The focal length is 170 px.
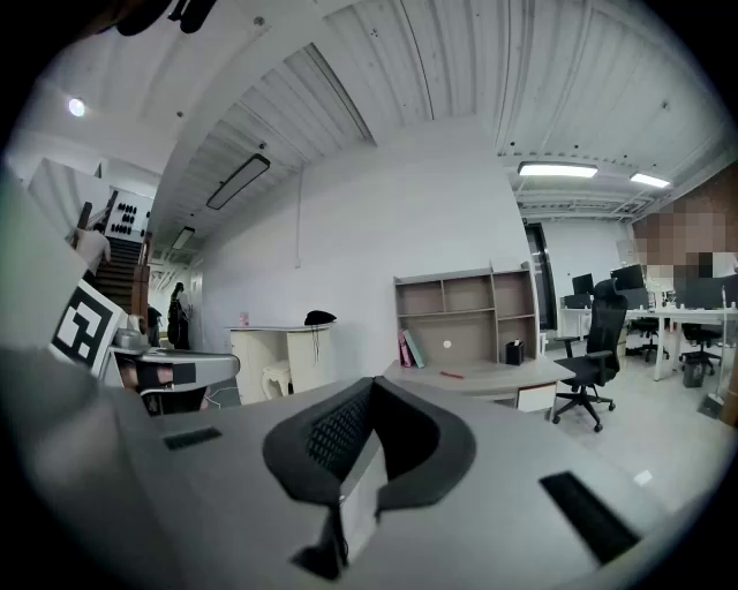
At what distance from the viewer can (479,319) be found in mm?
1046

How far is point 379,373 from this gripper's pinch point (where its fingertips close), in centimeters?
130.0

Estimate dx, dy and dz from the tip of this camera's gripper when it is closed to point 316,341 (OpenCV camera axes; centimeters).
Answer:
(-34.3, 25.3, 92.5)

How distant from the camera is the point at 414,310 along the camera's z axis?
3.993 ft

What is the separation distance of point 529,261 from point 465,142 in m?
1.16

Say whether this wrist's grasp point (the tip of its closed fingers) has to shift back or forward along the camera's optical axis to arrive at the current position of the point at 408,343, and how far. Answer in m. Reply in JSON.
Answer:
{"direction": "forward", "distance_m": 0.939}

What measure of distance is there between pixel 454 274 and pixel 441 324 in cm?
35.0

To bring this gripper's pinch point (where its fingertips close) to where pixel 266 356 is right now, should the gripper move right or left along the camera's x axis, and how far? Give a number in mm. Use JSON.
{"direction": "left", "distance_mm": 910}

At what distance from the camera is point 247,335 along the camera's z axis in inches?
48.38

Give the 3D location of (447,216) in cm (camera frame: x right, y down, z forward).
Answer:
(55.6, -56.8, 116.7)

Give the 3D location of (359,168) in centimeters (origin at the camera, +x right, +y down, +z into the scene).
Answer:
(-13.4, -121.7, 149.1)

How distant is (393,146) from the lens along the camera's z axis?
4.510ft

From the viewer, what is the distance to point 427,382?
0.81 meters

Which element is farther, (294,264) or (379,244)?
(294,264)

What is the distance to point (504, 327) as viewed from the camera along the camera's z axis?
981 millimetres

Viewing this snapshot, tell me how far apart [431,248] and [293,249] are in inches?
53.48

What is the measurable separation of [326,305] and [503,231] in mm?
1505

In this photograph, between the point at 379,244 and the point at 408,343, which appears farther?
the point at 379,244

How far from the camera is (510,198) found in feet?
3.28

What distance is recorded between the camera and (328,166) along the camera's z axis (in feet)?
5.41

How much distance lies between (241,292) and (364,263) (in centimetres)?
185.0

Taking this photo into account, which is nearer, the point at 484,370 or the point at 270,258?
the point at 484,370

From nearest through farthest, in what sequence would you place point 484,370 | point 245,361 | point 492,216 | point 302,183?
point 484,370 → point 492,216 → point 245,361 → point 302,183

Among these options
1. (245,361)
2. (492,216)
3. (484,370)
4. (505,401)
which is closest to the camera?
(505,401)

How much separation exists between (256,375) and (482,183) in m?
2.39

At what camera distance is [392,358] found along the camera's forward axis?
1247mm

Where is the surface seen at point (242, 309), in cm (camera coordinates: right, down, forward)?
(-173.2, 22.3, 199.6)
